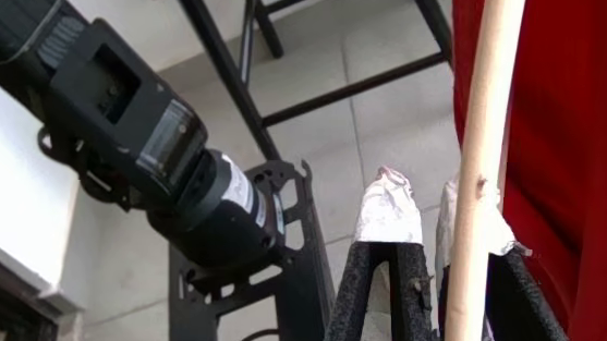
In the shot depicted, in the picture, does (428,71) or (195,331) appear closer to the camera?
(195,331)

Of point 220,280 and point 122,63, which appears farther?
point 220,280

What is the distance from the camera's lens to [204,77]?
174.2 cm

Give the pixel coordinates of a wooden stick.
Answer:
[494, 48]

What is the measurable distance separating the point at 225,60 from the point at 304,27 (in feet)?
1.591

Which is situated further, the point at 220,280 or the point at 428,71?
the point at 428,71

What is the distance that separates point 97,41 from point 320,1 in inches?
50.48

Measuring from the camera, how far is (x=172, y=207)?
0.547 meters

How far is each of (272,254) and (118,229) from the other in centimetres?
98.1

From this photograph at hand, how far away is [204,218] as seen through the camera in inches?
22.31

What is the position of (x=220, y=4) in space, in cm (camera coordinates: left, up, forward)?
(17.6, 36.0, 160.3)

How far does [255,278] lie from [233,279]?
0.019 m

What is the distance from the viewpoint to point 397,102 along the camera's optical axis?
1385 mm

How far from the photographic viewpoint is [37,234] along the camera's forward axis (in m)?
1.377

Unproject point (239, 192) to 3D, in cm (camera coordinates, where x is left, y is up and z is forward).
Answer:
(5.1, -1.8, 58.8)

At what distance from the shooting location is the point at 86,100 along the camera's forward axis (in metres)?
0.463

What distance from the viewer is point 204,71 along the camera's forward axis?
1.743m

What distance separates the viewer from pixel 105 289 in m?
1.426
